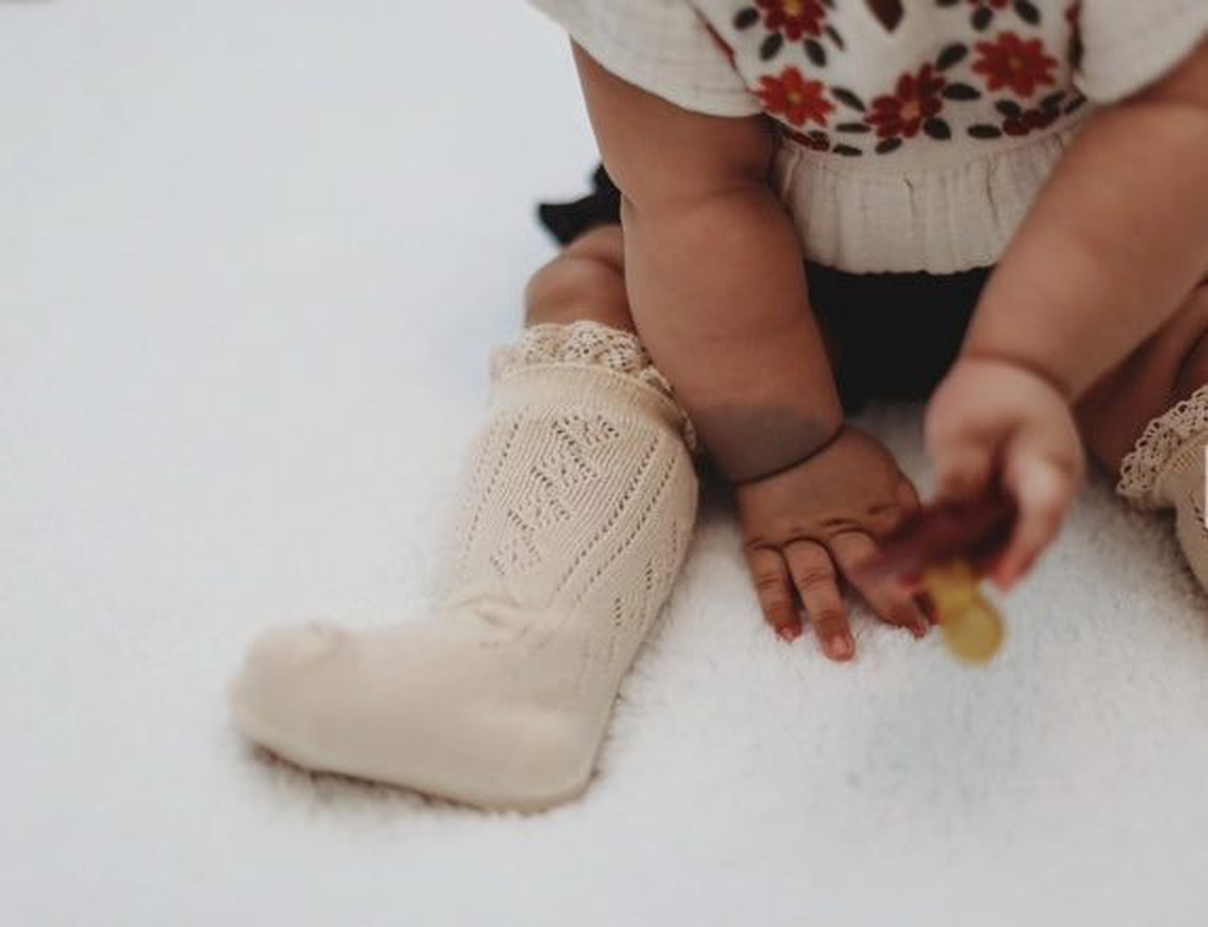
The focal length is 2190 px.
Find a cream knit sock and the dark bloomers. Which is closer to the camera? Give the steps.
Cream knit sock: pixel (505, 594), depth ≈ 68.9 cm
Dark bloomers: pixel (847, 307), depth ≈ 76.8 cm
Depths: 68.9 < 76.8
Closer: cream knit sock
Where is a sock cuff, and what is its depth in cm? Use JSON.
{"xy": [590, 357], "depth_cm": 74.3}
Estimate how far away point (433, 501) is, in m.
0.76
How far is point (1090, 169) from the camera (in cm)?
63.4
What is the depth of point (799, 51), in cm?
66.8
